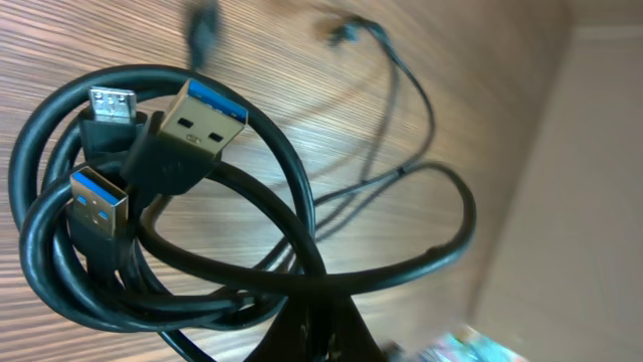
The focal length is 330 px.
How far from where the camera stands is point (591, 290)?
69.6cm

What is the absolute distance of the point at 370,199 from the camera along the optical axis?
41.8 cm

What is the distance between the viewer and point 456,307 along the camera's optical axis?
0.749 metres

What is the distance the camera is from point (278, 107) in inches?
11.45

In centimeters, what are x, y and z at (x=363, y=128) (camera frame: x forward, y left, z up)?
(37.0, -4.7, 6.1)

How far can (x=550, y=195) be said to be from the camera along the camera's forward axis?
2.516 ft

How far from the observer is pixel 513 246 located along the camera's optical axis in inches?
31.87

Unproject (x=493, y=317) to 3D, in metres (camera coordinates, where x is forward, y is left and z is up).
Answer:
(0.827, -0.440, -0.346)

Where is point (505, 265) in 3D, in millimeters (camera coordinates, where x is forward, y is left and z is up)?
(818, -465, -212)

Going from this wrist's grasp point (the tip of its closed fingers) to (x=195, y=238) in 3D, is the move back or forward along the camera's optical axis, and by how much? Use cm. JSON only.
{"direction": "forward", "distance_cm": 17.9}

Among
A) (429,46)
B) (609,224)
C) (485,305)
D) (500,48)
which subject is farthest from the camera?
(485,305)

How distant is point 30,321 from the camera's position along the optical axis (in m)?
0.215

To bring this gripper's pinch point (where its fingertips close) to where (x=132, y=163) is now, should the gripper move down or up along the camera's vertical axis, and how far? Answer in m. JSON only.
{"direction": "up", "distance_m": 0.039}

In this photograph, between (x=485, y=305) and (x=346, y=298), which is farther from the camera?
(x=485, y=305)

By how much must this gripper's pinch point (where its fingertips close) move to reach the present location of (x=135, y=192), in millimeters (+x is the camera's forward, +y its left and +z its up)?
(4, 56, 30)

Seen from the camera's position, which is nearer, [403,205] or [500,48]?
[403,205]

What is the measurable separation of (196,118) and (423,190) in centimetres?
45.4

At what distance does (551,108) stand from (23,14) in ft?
3.039

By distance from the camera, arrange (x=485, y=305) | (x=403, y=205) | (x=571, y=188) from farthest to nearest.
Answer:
(x=485, y=305), (x=571, y=188), (x=403, y=205)

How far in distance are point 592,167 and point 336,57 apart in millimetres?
715

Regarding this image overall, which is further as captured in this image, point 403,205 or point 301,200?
point 403,205

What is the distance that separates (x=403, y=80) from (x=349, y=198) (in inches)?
6.16

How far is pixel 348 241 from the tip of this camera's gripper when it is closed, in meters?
0.322

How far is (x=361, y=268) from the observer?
1.476 feet

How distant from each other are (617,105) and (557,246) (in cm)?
33.4

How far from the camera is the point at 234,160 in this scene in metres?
0.277

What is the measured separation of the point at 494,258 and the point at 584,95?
43.5 centimetres
